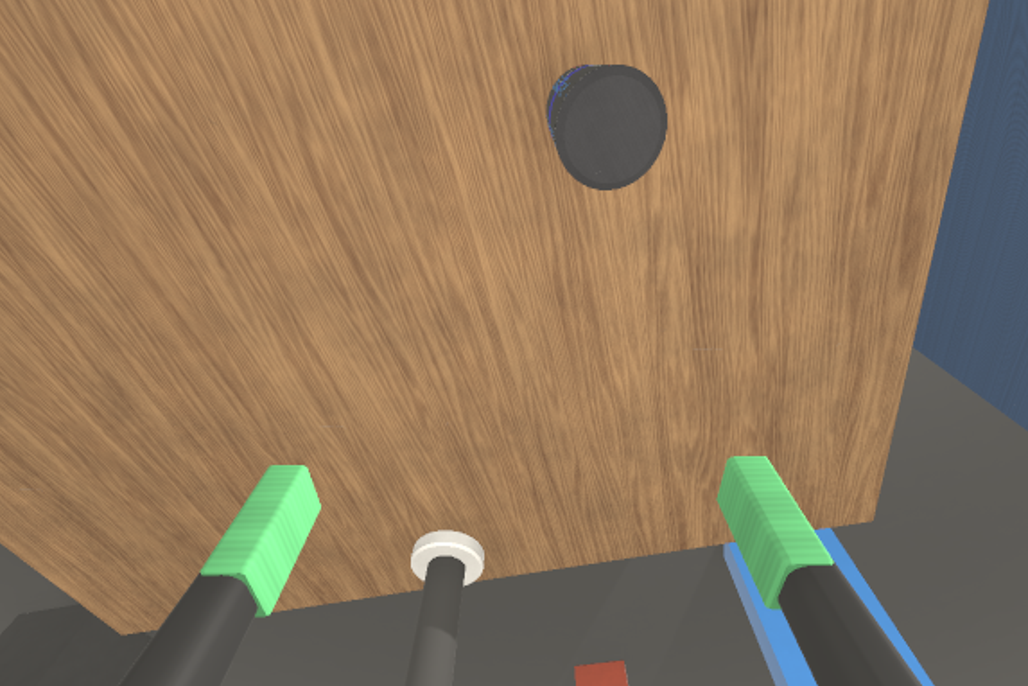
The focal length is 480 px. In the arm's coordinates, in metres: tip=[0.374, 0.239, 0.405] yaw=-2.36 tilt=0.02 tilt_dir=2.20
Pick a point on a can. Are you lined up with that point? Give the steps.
Can: pixel (607, 124)
Going straight down, the gripper lands at: (523, 166)
Error right in the image: about 0.040 m
Error up in the image: about 0.039 m
Image right, in the arm's axes = (cos(yaw), sin(yaw)) = (cos(-2.36), sin(-2.36)) = (-0.710, -0.704)
Image up, in the arm's axes = (-sin(yaw), cos(yaw)) = (0.704, -0.710)
Move = error right * image right + error up * image up = 0.040 * (-0.710, -0.704) + 0.039 * (0.704, -0.710) = (-0.001, -0.056) m
New position = tip + move = (0.374, 0.239) + (-0.001, -0.056) = (0.373, 0.183) m
Length of the move = sqrt((-0.001)^2 + (-0.056)^2) = 0.056 m
Lined up (within 0.02 m)? 0.056 >= 0.02, so no
